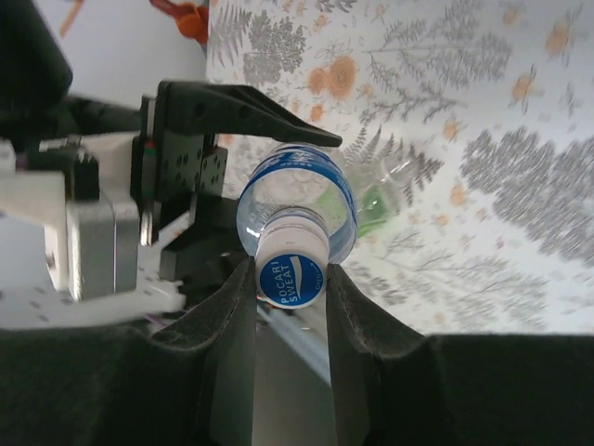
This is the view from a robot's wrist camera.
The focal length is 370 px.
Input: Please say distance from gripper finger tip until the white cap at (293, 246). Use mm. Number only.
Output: 16
